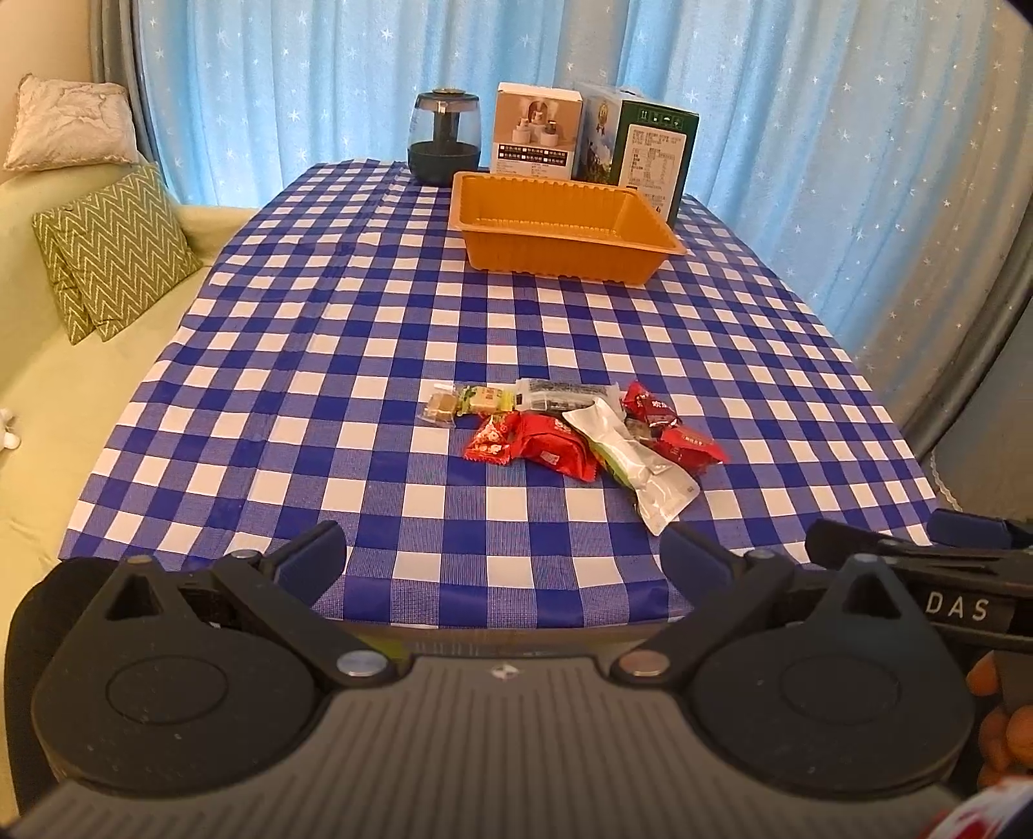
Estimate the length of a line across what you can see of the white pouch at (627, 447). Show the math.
Actual span ≈ 10.6 cm
Edge pixels: (594, 403), (679, 514)
Span in pixels = sqrt((679 - 594)^2 + (514 - 403)^2) = 140 px
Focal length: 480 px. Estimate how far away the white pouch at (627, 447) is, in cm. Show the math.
Distance = focal length * actual span / span in pixels = 480 * 10.6 / 140 = 36.3 cm
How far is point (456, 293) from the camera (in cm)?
51.2
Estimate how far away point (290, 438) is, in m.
0.35
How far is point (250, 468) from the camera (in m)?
0.32
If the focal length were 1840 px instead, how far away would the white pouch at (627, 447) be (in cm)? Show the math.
Distance = focal length * actual span / span in pixels = 1840 * 10.6 / 140 = 139.3 cm
